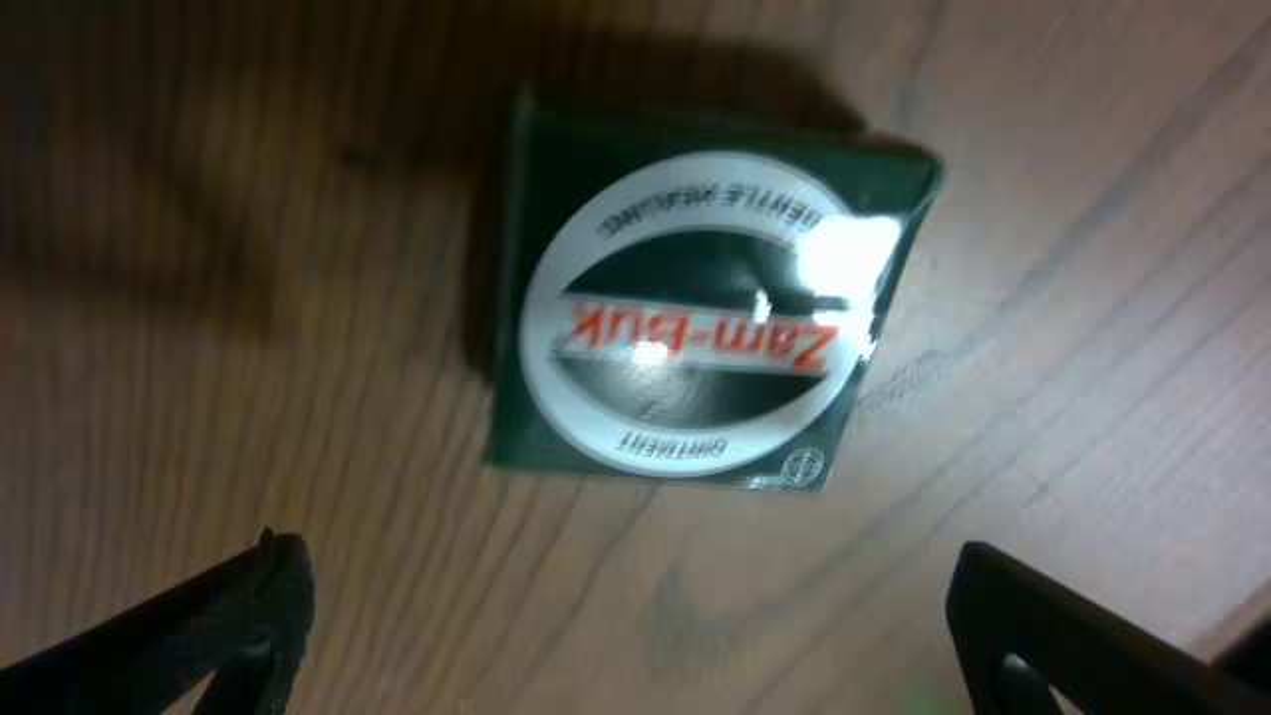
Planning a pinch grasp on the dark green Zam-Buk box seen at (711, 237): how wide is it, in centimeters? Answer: 5.9 centimetres
